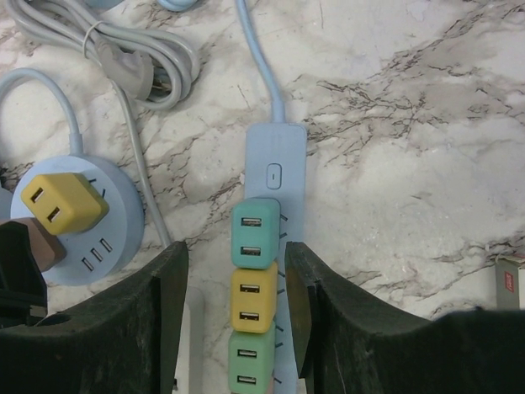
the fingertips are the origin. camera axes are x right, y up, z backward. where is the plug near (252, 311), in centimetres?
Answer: (0.6, -4.8, -7.8)
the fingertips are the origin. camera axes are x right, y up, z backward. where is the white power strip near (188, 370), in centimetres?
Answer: (-4.6, -11.3, -13.8)
